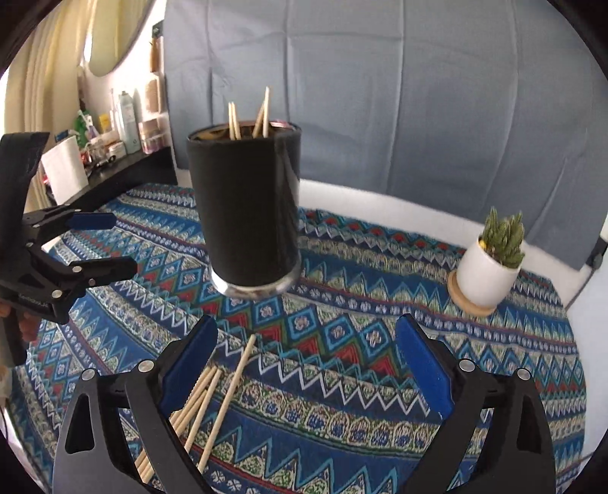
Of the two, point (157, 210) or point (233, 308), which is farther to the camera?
point (157, 210)

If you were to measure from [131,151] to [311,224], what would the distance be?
0.683m

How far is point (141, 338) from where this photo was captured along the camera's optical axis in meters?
0.192

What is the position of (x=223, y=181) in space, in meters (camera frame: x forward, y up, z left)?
(0.169, 0.055, 0.062)

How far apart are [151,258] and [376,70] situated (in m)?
0.461

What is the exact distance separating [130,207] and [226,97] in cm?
32.5

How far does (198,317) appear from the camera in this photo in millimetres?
220

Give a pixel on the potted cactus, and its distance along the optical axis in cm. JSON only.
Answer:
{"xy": [490, 262], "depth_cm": 19.0}

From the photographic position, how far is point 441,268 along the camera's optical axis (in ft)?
0.937

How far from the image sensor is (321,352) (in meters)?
0.197

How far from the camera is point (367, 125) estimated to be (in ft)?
1.168

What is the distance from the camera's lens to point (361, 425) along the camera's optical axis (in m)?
0.145

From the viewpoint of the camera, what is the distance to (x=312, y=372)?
0.182 m

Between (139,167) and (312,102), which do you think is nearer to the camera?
(312,102)

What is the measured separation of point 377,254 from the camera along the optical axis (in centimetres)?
30.9

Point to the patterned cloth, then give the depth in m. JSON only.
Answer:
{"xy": [342, 342], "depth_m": 0.206}

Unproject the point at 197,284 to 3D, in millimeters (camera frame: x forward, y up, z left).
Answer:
(258, -38, 126)

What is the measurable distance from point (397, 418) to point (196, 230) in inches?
14.18

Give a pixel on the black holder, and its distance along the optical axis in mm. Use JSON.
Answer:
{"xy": [247, 212], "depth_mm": 190}

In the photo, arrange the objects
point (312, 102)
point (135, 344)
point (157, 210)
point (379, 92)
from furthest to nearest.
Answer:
point (157, 210)
point (312, 102)
point (379, 92)
point (135, 344)

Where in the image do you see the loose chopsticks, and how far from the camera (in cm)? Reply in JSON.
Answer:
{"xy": [225, 407], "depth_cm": 15.0}
